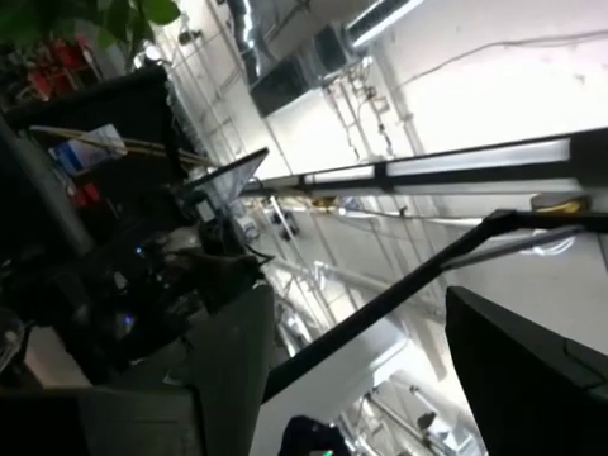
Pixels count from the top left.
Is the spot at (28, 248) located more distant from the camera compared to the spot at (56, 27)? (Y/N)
Y
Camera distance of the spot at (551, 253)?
approx. 1.72 m
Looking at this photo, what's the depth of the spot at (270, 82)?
approx. 2.19 m
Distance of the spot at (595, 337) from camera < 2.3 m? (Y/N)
Y
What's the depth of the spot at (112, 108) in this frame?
approx. 0.96 m
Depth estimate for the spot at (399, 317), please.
approx. 2.57 m
